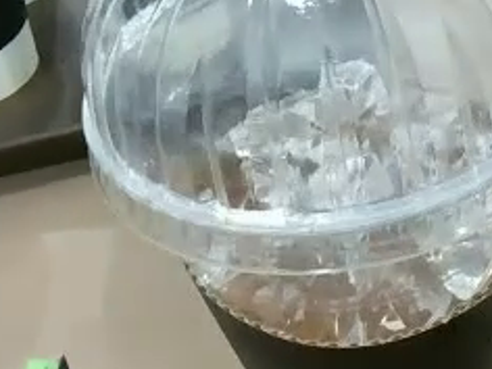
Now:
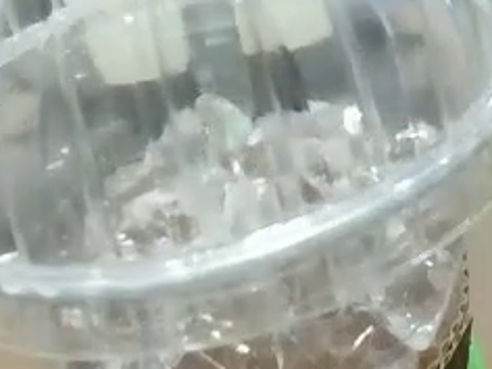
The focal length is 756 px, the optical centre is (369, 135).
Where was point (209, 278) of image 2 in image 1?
moved
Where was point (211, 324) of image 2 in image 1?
moved
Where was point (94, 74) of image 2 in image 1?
moved
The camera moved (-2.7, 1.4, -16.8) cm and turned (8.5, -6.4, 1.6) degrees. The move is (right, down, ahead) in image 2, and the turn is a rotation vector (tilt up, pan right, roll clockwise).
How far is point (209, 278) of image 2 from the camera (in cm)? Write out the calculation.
Match in image 1: it moved, so can't triangulate
Estimated depth: about 7.3 cm
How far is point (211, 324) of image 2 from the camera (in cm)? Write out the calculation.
Match in image 1: it moved, so can't triangulate
Estimated depth: about 7.4 cm
